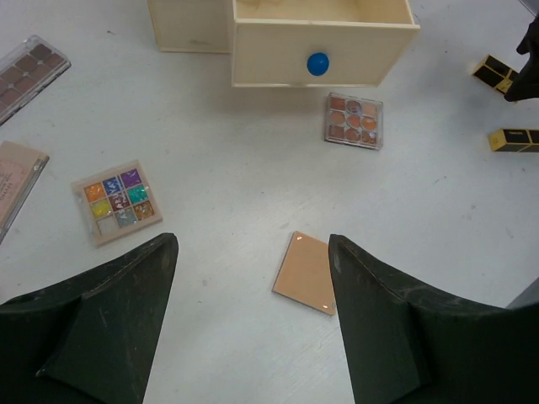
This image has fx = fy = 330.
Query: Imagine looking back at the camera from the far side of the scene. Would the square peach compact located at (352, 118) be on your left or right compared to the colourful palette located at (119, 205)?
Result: left
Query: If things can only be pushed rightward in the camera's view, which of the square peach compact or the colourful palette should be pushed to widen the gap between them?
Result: the square peach compact
